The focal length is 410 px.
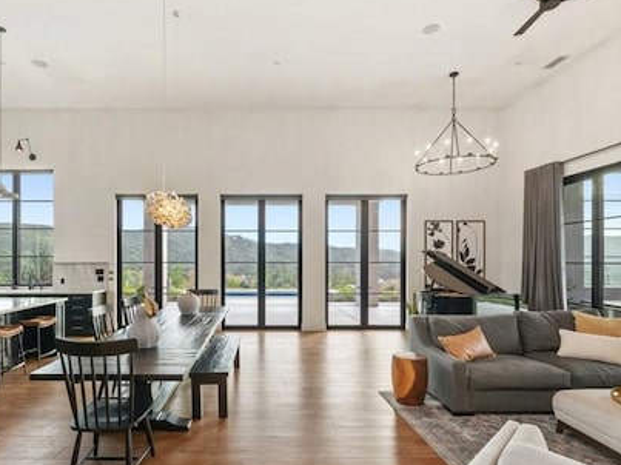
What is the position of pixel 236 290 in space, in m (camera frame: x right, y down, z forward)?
(-1.50, 1.15, 7.81)

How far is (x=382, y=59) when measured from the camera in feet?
20.5

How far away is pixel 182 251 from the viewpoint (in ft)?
25.0

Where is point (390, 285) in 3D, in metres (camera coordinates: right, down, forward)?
(1.49, 1.08, 8.32)

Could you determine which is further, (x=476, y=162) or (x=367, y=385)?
(x=476, y=162)

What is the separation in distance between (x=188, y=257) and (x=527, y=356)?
5601 millimetres

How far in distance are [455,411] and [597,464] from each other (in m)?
0.98

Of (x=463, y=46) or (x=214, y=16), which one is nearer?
(x=214, y=16)

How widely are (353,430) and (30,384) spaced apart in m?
3.57

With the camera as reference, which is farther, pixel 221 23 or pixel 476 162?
pixel 476 162

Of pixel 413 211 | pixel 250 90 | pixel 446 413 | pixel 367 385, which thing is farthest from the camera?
pixel 413 211

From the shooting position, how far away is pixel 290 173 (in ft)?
26.1

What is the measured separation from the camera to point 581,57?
21.7 feet

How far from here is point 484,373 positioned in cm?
371

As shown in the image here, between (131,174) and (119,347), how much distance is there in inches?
239

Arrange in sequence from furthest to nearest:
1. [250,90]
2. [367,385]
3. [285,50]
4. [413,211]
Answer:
[413,211] > [250,90] > [285,50] > [367,385]

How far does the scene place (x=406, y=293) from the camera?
8.22 metres

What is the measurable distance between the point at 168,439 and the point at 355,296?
570 cm

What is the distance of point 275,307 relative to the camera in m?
7.93

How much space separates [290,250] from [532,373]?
4890 millimetres

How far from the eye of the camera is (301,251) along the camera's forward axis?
26.0ft

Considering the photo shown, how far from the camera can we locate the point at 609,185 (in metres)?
6.35

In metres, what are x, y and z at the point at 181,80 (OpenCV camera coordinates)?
(-2.09, -2.39, 6.43)
